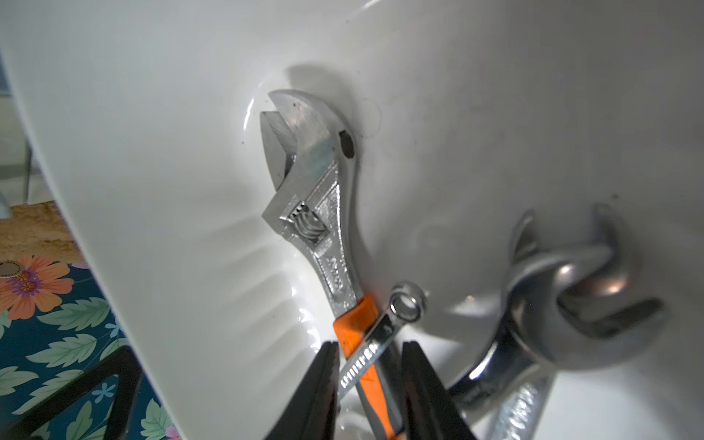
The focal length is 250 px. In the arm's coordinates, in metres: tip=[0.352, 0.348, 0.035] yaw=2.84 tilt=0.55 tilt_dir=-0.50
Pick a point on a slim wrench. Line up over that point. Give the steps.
Slim wrench: pixel (380, 336)
Going straight down, the gripper lands at: (363, 347)
Error right in the picture: about 0.005 m
Error up in the picture: about 0.005 m
Picture right, in the arm's axes = (cos(yaw), sin(yaw)) = (cos(2.84), sin(2.84)) = (-0.955, 0.297)
Picture up, in the arm's axes = (-sin(yaw), cos(yaw)) = (-0.297, -0.955)
Move = error right * picture right + error up * picture up = 0.005 * (-0.955, 0.297) + 0.005 * (-0.297, -0.955) = (-0.006, -0.003) m
New position = tip + move = (0.352, 0.348) + (-0.006, -0.003) = (0.346, 0.345) m
Distance to move = sqrt((-0.006)^2 + (-0.003)^2) = 0.007 m
Already lined up (within 0.02 m)? 0.007 < 0.02, so yes
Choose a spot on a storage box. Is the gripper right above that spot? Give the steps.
Storage box: pixel (152, 152)
Going straight down, the gripper lands at: (363, 347)
Error right in the picture: about -0.074 m
Error up in the picture: about 0.070 m
Picture right, in the arm's axes = (cos(yaw), sin(yaw)) = (cos(2.84), sin(2.84)) = (-0.955, 0.297)
Picture up, in the arm's axes = (-sin(yaw), cos(yaw)) = (-0.297, -0.955)
Move = error right * picture right + error up * picture up = -0.074 * (-0.955, 0.297) + 0.070 * (-0.297, -0.955) = (0.050, -0.089) m
New position = tip + move = (0.352, 0.348) + (0.050, -0.089) = (0.402, 0.259) m
Distance to move = sqrt(0.050^2 + (-0.089)^2) = 0.102 m
Lined up (within 0.02 m)? 0.102 >= 0.02, so no
